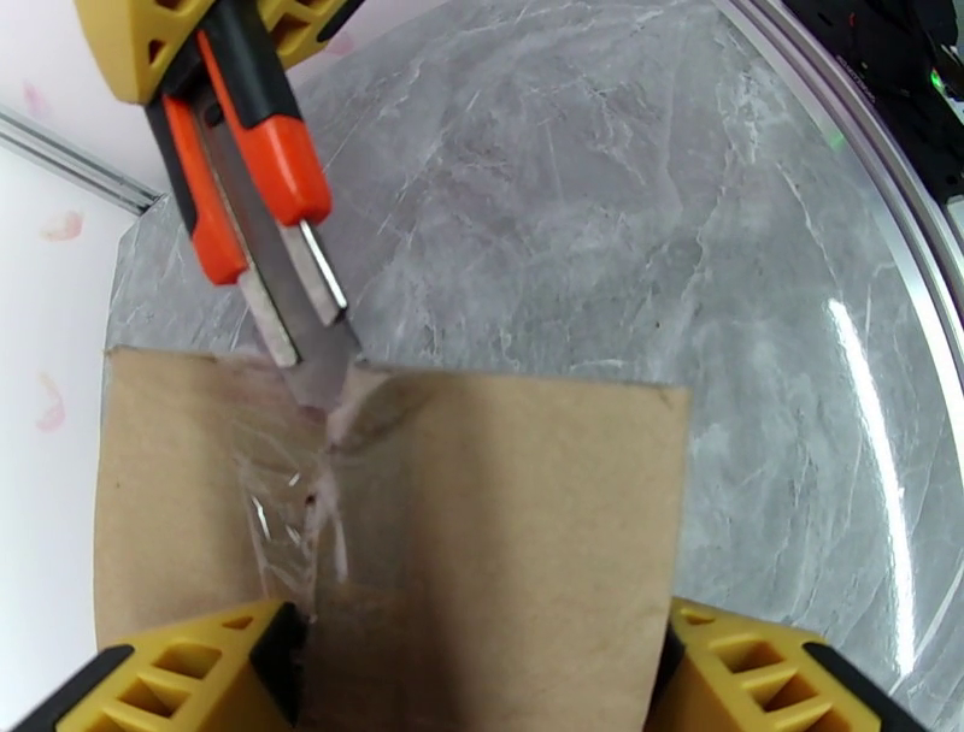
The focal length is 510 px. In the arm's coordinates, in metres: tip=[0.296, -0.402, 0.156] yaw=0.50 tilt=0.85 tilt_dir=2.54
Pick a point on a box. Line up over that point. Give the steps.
Box: at (506, 507)
Spot straight below the gripper: (482, 624)
Offset right in the image: about 0.014 m
Offset up in the image: about 0.023 m
Image right, in the arm's axes = (cos(yaw), sin(yaw)) = (cos(0.50), sin(0.50)) = (0.878, 0.479)
Image up, in the arm's axes = (-sin(yaw), cos(yaw)) = (-0.479, 0.878)
Move = offset right * image right + offset up * image up = 0.014 * (0.878, 0.479) + 0.023 * (-0.479, 0.878) = (0.001, 0.027) m
Goal = tip + move = (0.296, -0.402) + (0.001, 0.027) = (0.297, -0.375) m
Length of the move = sqrt(0.001^2 + 0.027^2) = 0.027 m
Lined up already (within 0.02 m)? 0.027 >= 0.02, so no
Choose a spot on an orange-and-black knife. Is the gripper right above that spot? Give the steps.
Orange-and-black knife: at (258, 181)
Spot straight below the gripper: (482, 624)
Offset right in the image: about -0.021 m
Offset up in the image: about 0.076 m
Image right, in the arm's axes = (cos(yaw), sin(yaw)) = (cos(0.50), sin(0.50)) = (0.878, 0.479)
Image up, in the arm's axes = (-sin(yaw), cos(yaw)) = (-0.479, 0.878)
Move = offset right * image right + offset up * image up = -0.021 * (0.878, 0.479) + 0.076 * (-0.479, 0.878) = (-0.055, 0.057) m
Goal = tip + move = (0.296, -0.402) + (-0.055, 0.057) = (0.241, -0.345) m
Length of the move = sqrt((-0.055)^2 + 0.057^2) = 0.079 m
Lined up (within 0.02 m)? 0.079 >= 0.02, so no
